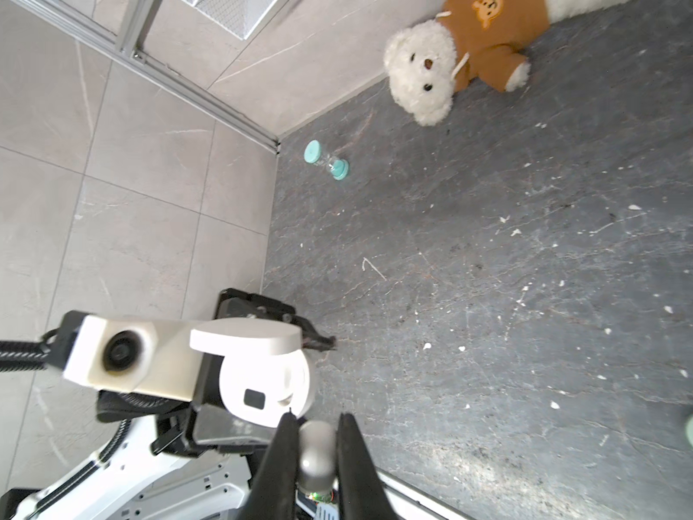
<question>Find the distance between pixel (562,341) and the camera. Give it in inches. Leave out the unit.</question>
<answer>14.6</answer>
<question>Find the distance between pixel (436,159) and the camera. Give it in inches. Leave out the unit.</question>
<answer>20.7</answer>
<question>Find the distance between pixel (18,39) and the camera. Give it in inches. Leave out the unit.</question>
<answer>19.9</answer>
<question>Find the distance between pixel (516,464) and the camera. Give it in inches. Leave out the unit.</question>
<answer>14.8</answer>
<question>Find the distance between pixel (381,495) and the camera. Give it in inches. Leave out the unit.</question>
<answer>2.5</answer>
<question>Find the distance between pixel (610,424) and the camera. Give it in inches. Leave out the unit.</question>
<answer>13.2</answer>
